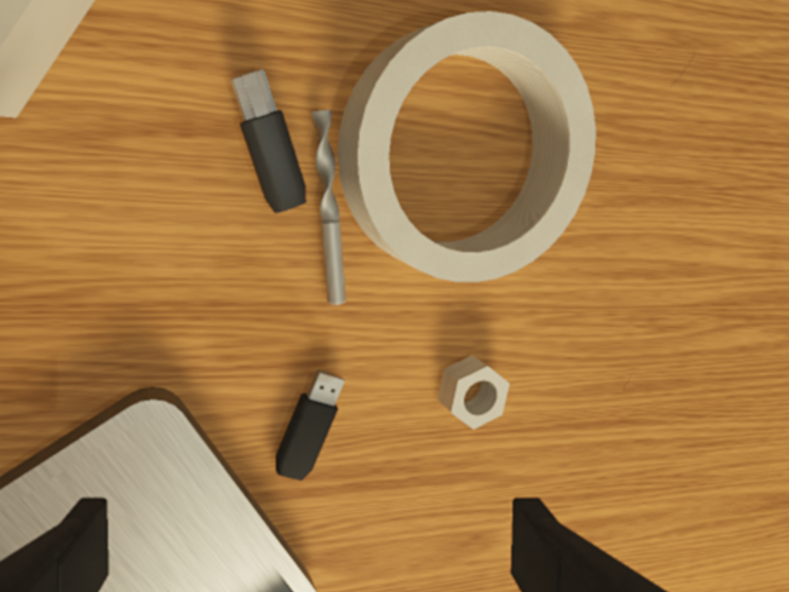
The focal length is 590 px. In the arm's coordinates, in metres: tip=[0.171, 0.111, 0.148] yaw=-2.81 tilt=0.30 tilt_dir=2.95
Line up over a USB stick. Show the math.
USB stick: pixel (308, 427)
Spot straight below the gripper: (248, 380)
Offset right in the picture ~ 0.023 m
Offset up in the picture ~ -0.020 m
Picture right, in the arm's axes = (cos(yaw), sin(yaw)) = (cos(-2.81), sin(-2.81)) = (-0.946, -0.326)
Picture up, in the arm's axes = (-sin(yaw), cos(yaw)) = (0.326, -0.946)
Move = offset right * picture right + offset up * picture up = 0.023 * (-0.946, -0.326) + (-0.020) * (0.326, -0.946) = (-0.028, 0.011) m
New position = tip + move = (0.171, 0.111) + (-0.028, 0.011) = (0.143, 0.122) m
Distance to move = sqrt((-0.028)**2 + 0.011**2) = 0.030 m
Lined up before moving (within 0.02 m)? 0.030 >= 0.02, so no
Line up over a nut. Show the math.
Nut: pixel (481, 401)
Spot straight below the gripper: (248, 380)
Offset right in the picture ~ 0.104 m
Offset up in the picture ~ -0.019 m
Picture right, in the arm's axes = (cos(yaw), sin(yaw)) = (cos(-2.81), sin(-2.81)) = (-0.946, -0.326)
Picture up, in the arm's axes = (-sin(yaw), cos(yaw)) = (0.326, -0.946)
Move = offset right * picture right + offset up * picture up = 0.104 * (-0.946, -0.326) + (-0.019) * (0.326, -0.946) = (-0.105, -0.016) m
New position = tip + move = (0.171, 0.111) + (-0.105, -0.016) = (0.066, 0.095) m
Distance to move = sqrt((-0.105)**2 + (-0.016)**2) = 0.106 m
Lined up before moving (within 0.02 m)? 0.106 >= 0.02, so no
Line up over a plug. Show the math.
Plug: pixel (268, 143)
Spot straight below the gripper: (248, 380)
Offset right in the picture ~ 0.007 m
Offset up in the picture ~ 0.096 m
Picture right, in the arm's axes = (cos(yaw), sin(yaw)) = (cos(-2.81), sin(-2.81)) = (-0.946, -0.326)
Picture up, in the arm's axes = (-sin(yaw), cos(yaw)) = (0.326, -0.946)
Move = offset right * picture right + offset up * picture up = 0.007 * (-0.946, -0.326) + 0.096 * (0.326, -0.946) = (0.025, -0.093) m
New position = tip + move = (0.171, 0.111) + (0.025, -0.093) = (0.196, 0.018) m
Distance to move = sqrt(0.025**2 + (-0.093)**2) = 0.096 m
Lined up before moving (within 0.02 m)? 0.096 >= 0.02, so no
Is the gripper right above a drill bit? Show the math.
Drill bit: pixel (328, 213)
Spot straight below the gripper: (248, 380)
Offset right in the picture ~ 0.031 m
Offset up in the picture ~ 0.069 m
Picture right, in the arm's axes = (cos(yaw), sin(yaw)) = (cos(-2.81), sin(-2.81)) = (-0.946, -0.326)
Picture up, in the arm's axes = (-sin(yaw), cos(yaw)) = (0.326, -0.946)
Move = offset right * picture right + offset up * picture up = 0.031 * (-0.946, -0.326) + 0.069 * (0.326, -0.946) = (-0.007, -0.075) m
New position = tip + move = (0.171, 0.111) + (-0.007, -0.075) = (0.164, 0.036) m
Distance to move = sqrt((-0.007)**2 + (-0.075)**2) = 0.075 m
Lined up (within 0.02 m)? 0.075 >= 0.02, so no
